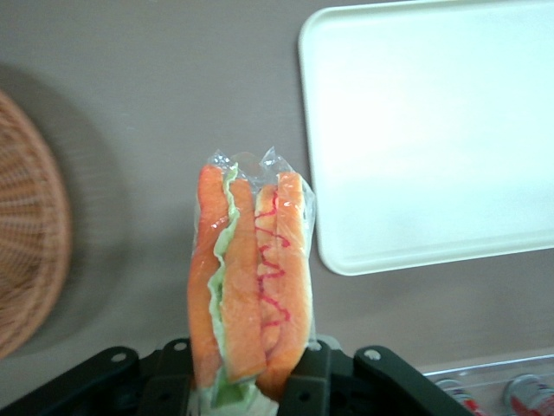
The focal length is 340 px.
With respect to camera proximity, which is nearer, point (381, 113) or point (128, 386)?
point (128, 386)

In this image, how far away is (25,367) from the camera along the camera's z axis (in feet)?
1.16

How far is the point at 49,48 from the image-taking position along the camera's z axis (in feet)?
1.03

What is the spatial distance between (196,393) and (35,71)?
1.161 ft

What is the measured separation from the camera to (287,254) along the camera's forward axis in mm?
118

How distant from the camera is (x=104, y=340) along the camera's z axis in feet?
1.17

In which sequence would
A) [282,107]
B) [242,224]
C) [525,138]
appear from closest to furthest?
1. [242,224]
2. [282,107]
3. [525,138]

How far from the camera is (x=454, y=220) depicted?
367mm

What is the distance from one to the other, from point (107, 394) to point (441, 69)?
0.38 meters

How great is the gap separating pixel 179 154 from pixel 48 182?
0.377 ft

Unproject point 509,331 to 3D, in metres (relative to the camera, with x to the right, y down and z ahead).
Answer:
(0.271, 0.140, 0.393)

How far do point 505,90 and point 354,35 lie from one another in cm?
17.2

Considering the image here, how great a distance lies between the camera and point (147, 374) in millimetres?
104

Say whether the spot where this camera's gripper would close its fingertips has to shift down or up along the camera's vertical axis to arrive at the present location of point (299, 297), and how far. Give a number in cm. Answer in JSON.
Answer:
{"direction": "up", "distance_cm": 2.5}

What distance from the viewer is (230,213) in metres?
0.13

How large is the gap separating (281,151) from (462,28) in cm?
22.2

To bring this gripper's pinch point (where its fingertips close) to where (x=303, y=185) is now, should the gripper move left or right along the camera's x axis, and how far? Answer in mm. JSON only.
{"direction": "right", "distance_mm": 23}

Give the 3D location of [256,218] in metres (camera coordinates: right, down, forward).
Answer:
(-0.009, 0.002, 0.127)

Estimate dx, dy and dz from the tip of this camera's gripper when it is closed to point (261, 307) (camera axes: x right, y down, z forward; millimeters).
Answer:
(7, -22, -57)

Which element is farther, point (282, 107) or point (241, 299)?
point (282, 107)

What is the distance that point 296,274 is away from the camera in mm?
114

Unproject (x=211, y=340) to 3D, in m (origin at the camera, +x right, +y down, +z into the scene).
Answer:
(-0.021, 0.039, 0.102)

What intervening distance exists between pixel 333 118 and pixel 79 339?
35.3 cm

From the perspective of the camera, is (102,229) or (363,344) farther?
(363,344)

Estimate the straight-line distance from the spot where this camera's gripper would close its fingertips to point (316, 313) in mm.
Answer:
223

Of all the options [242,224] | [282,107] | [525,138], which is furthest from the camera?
[525,138]

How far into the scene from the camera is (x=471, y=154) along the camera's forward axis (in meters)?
0.36
